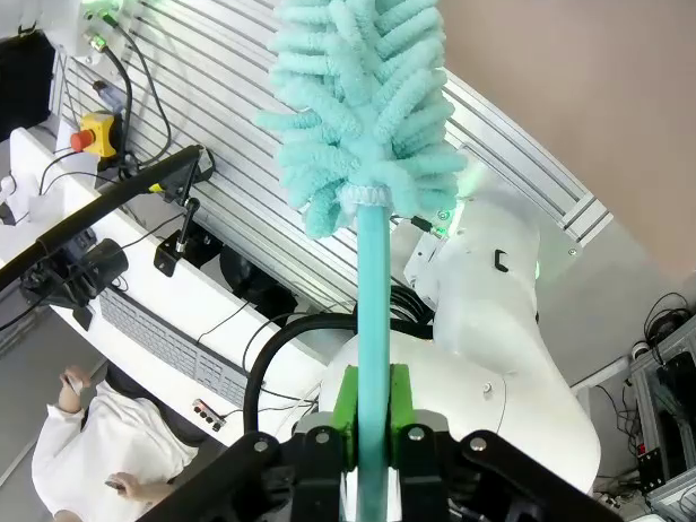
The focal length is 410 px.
From where the camera is, is pixel (158, 485) the more distant one compared to pixel (52, 368)? (Y/N)
N
Distance, pixel (503, 472) to pixel (669, 316)?
146.7 cm
What's the as-the-crow-flies distance from pixel (473, 477) to pixel (574, 113)?
35.7 cm
Tell me if pixel (669, 316) is farther away than pixel (503, 472). (Y/N)
Y
hey which is further back, pixel (574, 113) or pixel (473, 477)
Pixel (574, 113)
dist pixel (281, 480) to pixel (52, 368)?
189.9 cm
Distance of pixel (281, 480) from the lens?
9.3 cm
